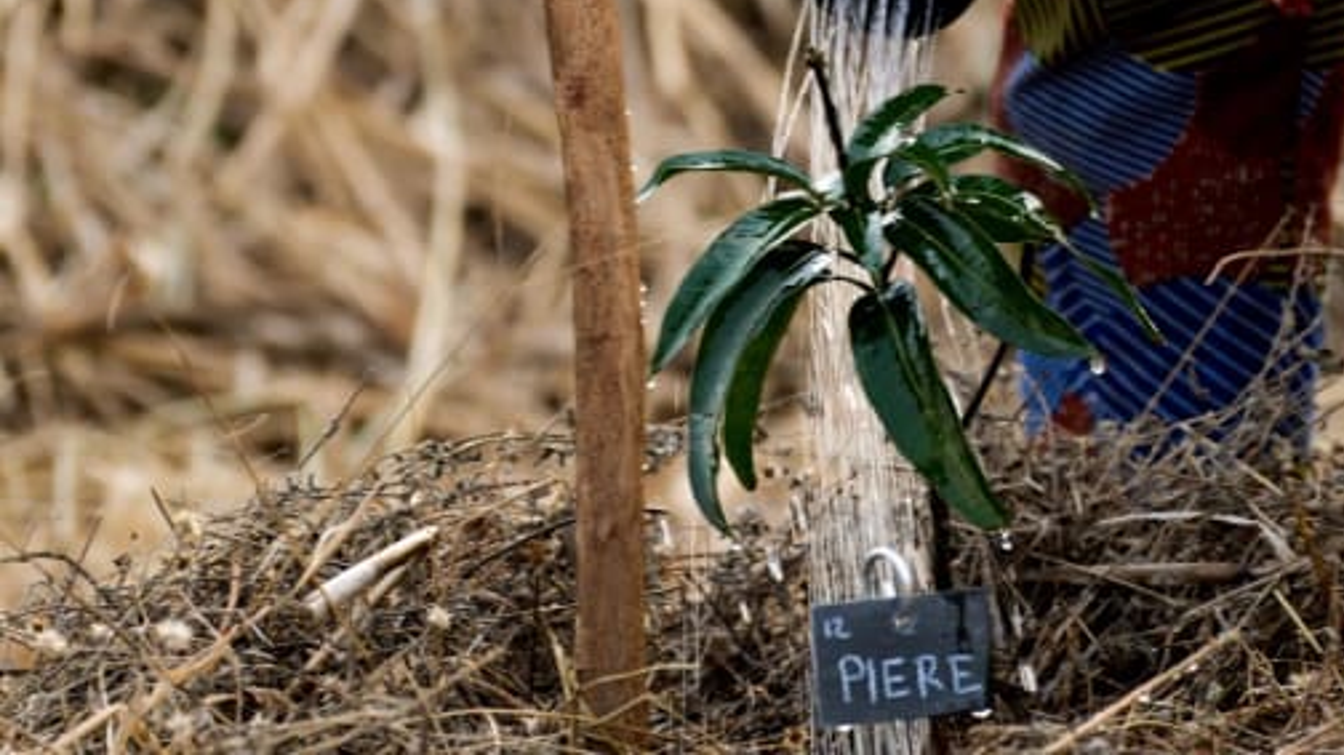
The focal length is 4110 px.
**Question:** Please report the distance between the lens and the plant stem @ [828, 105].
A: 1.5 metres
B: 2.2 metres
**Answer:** B

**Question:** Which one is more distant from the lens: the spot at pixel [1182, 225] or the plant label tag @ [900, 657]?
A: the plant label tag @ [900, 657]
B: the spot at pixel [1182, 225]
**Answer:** B

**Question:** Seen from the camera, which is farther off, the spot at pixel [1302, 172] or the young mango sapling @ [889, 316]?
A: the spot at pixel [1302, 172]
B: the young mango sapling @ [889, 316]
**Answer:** A

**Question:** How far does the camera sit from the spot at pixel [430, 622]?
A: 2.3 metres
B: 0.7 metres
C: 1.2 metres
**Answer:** A

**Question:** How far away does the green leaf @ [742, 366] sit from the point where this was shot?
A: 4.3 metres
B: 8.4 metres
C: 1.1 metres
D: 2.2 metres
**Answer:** D

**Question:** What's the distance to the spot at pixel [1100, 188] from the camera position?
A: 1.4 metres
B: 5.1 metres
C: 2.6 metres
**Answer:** C

